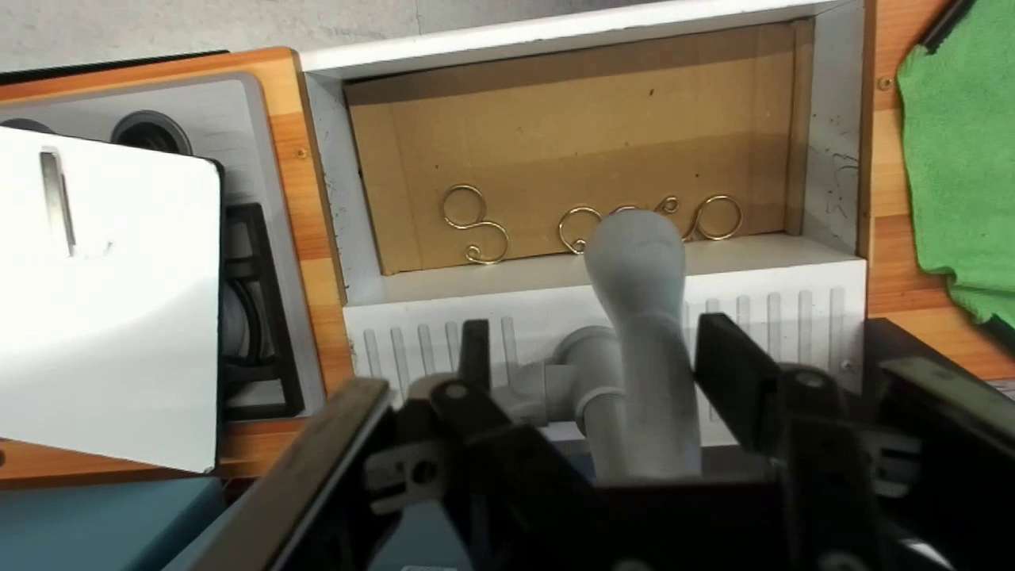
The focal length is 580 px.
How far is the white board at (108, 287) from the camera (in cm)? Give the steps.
Actual span ≈ 18.5 cm
Edge pixels: (106, 455), (111, 145)
Apparent span = √((111 - 106)² + (455 - 145)²) = 310 px
Depth = focal length × actual span / apparent span = 580 × 18.5 / 310 = 34.6 cm
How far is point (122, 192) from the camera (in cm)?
32.0
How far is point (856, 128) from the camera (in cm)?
33.8
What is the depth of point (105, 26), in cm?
87.9
